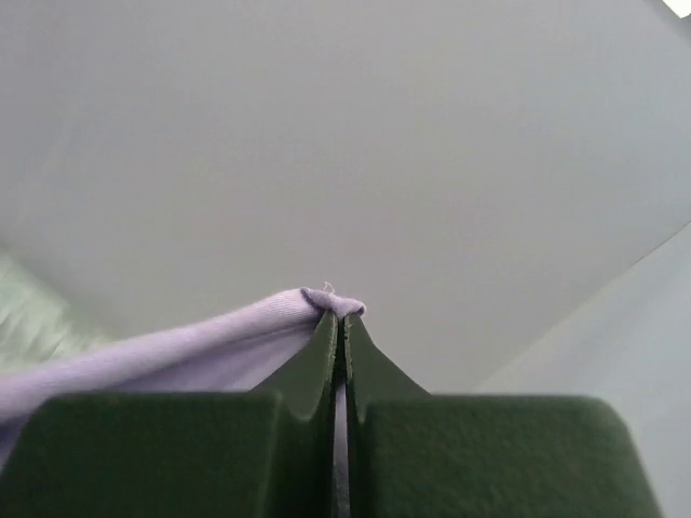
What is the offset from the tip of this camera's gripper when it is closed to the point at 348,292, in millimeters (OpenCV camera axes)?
(5, 30, 568)

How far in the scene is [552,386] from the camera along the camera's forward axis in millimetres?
571

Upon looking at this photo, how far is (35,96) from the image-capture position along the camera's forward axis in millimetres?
709

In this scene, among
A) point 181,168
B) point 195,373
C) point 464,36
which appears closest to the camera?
point 195,373

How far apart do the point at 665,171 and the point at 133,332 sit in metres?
0.925

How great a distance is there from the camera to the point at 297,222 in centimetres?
69.5

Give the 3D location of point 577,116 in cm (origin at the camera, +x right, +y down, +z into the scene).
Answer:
(31.3, -20.0, 56.8)

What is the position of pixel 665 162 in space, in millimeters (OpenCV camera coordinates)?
(431, -137, 564)

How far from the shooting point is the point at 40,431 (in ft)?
0.106

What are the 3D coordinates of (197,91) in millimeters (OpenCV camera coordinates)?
(-232, -269, 657)

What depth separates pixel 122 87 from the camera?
2.223 ft

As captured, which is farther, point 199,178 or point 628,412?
point 199,178

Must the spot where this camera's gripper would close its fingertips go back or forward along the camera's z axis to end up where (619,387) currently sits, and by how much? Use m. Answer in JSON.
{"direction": "forward", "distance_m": 0.330}

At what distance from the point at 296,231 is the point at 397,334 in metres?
0.244

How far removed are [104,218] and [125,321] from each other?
0.666 ft

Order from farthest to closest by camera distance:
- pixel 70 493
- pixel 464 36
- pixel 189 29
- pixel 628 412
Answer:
pixel 189 29 > pixel 464 36 > pixel 628 412 > pixel 70 493

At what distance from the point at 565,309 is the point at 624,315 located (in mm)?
104

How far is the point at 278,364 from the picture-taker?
0.147 m

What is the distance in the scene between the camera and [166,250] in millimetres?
756

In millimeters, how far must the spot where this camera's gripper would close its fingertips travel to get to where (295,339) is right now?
18

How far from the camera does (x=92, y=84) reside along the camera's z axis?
685 mm

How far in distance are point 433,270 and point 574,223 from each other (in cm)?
21.5

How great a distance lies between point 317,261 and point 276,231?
0.278 feet

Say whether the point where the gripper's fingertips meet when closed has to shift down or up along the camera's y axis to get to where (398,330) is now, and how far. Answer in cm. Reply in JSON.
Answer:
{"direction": "down", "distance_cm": 9.5}

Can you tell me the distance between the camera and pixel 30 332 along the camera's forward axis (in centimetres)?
71.9

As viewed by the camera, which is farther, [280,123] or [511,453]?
[280,123]

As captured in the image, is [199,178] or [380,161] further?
[199,178]
